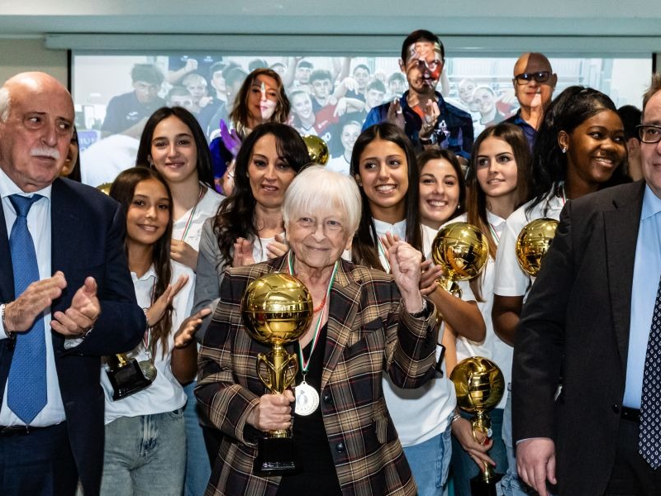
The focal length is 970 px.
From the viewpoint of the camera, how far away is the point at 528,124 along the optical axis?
5.06 metres

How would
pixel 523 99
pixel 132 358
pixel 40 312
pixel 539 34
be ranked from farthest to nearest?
1. pixel 539 34
2. pixel 523 99
3. pixel 132 358
4. pixel 40 312

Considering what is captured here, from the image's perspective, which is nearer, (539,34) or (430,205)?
(430,205)

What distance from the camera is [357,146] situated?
13.1ft

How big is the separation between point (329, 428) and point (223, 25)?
5636mm

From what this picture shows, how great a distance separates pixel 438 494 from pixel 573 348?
1.11m

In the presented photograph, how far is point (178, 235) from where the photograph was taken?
166 inches

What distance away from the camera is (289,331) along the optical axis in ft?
8.52

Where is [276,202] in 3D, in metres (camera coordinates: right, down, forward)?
(-0.21, -0.18, 3.78)

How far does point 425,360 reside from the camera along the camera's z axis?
266cm

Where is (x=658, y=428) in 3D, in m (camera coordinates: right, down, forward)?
(0.84, 0.46, 2.46)

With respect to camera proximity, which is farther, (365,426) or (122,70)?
(122,70)

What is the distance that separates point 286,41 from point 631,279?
588 cm

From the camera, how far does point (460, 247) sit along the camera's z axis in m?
3.55

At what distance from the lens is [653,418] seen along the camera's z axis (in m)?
2.47

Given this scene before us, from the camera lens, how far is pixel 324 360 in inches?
107

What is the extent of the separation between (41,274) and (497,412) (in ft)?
6.38

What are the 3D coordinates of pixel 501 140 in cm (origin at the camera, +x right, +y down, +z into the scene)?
(74, -46, 416)

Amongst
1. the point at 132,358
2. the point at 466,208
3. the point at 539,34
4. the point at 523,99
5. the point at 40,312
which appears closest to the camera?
the point at 40,312

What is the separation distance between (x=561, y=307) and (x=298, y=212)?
0.80 metres

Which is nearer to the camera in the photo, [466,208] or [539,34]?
[466,208]

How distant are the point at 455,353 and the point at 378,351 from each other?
113 cm

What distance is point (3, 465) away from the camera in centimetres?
259
